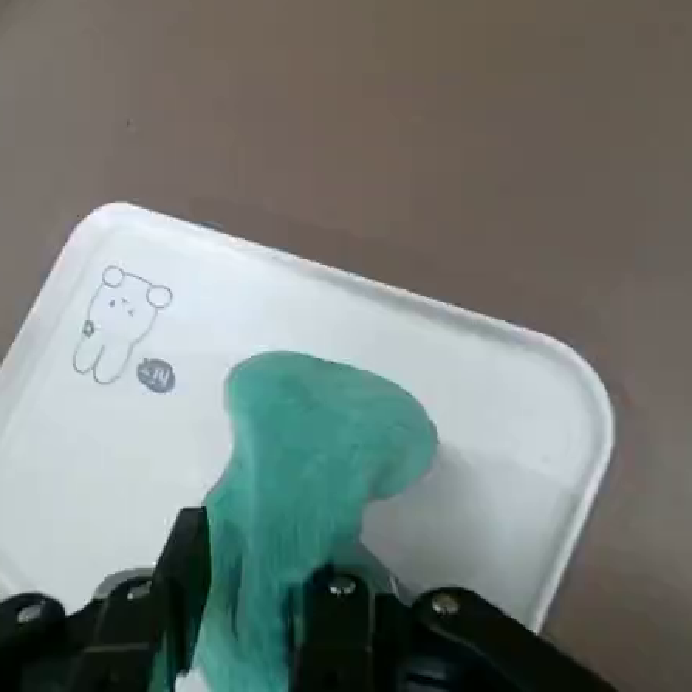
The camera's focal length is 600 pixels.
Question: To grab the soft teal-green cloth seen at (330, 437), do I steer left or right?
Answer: Right, that's it.

